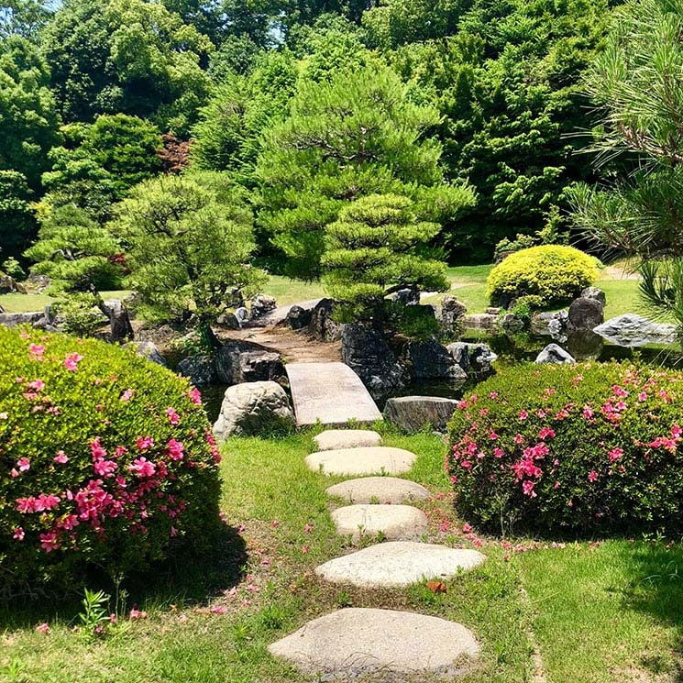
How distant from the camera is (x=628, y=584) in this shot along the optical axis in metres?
3.44

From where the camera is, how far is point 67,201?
64.2 feet

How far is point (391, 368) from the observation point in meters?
12.8

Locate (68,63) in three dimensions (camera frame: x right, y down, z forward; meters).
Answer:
(-17.93, -18.23, 38.88)

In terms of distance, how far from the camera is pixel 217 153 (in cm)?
2866

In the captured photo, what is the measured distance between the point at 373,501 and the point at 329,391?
4451mm

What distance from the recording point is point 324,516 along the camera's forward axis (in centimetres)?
475

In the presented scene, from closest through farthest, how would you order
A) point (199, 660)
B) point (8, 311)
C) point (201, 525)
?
point (199, 660) → point (201, 525) → point (8, 311)

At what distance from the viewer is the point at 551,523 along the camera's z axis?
4.24 meters

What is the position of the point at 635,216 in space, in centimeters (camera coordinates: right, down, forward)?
(148, -63, 297)

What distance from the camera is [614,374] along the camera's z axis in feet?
15.0

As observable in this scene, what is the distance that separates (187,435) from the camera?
364 cm

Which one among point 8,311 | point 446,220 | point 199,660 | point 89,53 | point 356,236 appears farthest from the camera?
point 89,53

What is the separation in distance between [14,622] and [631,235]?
3.70 meters

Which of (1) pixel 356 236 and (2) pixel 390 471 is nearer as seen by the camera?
(2) pixel 390 471

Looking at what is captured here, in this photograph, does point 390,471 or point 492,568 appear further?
point 390,471

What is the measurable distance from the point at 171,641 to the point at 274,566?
3.52 feet

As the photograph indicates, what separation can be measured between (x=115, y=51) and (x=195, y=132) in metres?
12.0

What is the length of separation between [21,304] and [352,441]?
60.8 feet

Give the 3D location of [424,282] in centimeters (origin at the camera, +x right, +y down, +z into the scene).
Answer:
(186, -132, 1336)

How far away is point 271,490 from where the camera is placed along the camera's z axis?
532 cm

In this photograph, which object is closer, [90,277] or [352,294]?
[352,294]

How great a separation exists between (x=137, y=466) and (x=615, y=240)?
2834 mm
